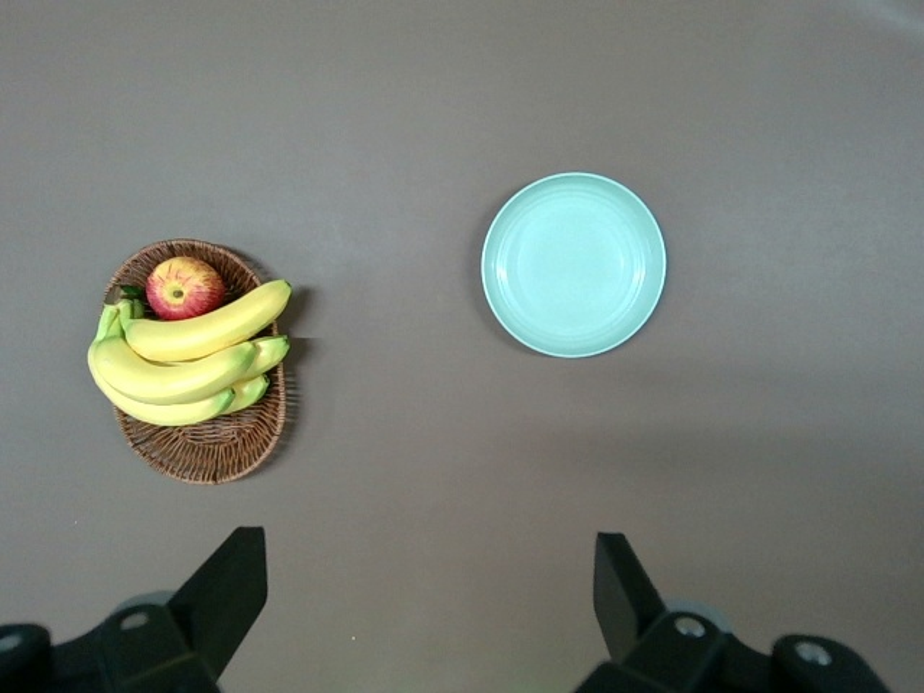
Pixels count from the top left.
**Question:** Sharing only one half of the picture, right or left, which half would mostly show the apple?
**Answer:** left

**Question:** If the mint-green plate at <572, 256> were laid flat and centered on top of the apple, would it overhang the edges?
**Answer:** yes

**Question:** Would a computed width ratio of the mint-green plate at <572, 256> over the apple above one be a mistake?
**Answer:** no

